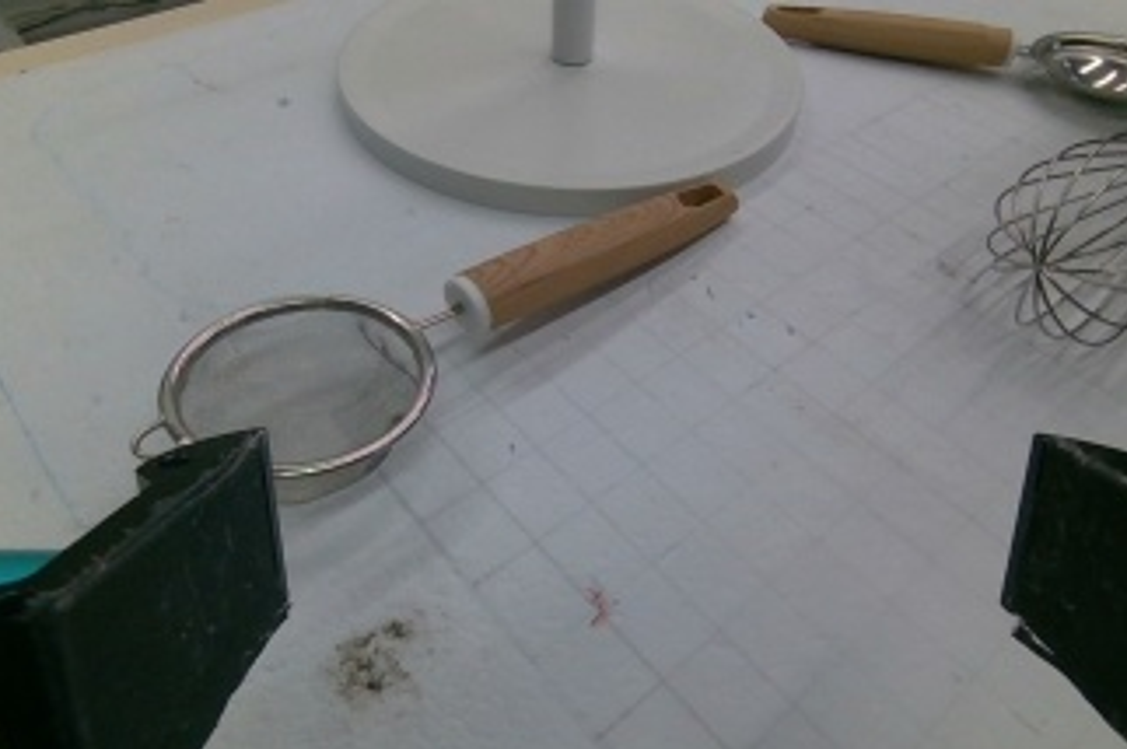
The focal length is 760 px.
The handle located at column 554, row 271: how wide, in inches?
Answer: 0.8in
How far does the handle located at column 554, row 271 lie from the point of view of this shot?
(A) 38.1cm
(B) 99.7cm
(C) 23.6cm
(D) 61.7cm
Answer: C
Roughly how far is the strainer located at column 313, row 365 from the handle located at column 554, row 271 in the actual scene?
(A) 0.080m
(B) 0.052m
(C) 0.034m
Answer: A
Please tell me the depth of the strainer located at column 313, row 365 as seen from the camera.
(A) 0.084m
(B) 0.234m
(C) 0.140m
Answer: B
